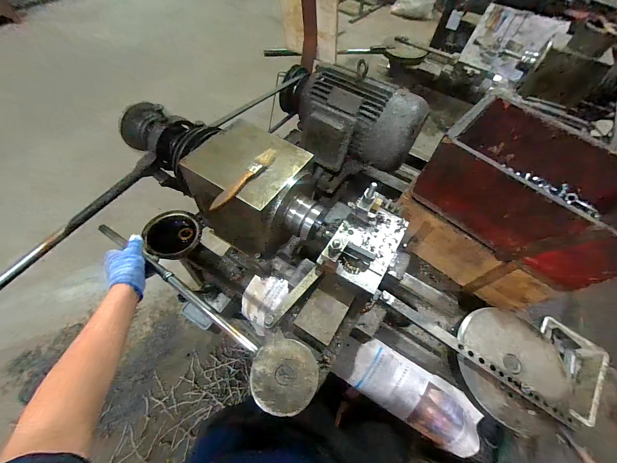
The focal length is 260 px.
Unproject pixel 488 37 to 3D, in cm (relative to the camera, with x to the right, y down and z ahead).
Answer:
(141.8, -152.4, 205.7)

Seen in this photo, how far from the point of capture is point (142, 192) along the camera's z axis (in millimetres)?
1506

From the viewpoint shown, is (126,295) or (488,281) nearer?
(126,295)

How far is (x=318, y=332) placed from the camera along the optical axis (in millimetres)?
436

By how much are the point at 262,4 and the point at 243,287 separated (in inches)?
58.57

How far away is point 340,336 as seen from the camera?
0.456m

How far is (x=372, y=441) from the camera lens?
0.510m

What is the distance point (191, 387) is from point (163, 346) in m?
0.227

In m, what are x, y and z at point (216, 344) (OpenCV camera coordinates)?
(-0.427, 0.522, 1.210)

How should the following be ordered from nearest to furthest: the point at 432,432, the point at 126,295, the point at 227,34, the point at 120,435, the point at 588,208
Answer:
the point at 126,295, the point at 432,432, the point at 588,208, the point at 120,435, the point at 227,34

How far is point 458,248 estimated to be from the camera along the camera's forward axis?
60.2 centimetres

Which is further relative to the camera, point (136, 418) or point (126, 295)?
point (136, 418)

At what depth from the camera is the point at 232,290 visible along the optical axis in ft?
2.105

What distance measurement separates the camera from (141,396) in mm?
1090

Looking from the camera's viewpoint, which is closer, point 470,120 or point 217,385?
point 470,120

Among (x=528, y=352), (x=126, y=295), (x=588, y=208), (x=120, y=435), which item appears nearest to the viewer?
(x=126, y=295)

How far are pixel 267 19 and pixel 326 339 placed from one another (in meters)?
1.678

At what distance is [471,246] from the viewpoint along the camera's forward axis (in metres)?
0.575

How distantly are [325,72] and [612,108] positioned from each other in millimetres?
988

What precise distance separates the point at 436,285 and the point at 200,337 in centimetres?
105.8

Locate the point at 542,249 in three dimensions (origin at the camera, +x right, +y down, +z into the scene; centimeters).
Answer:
(42.5, 3.2, 47.6)

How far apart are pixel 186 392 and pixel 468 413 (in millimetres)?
1055

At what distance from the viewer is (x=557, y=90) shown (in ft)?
2.972
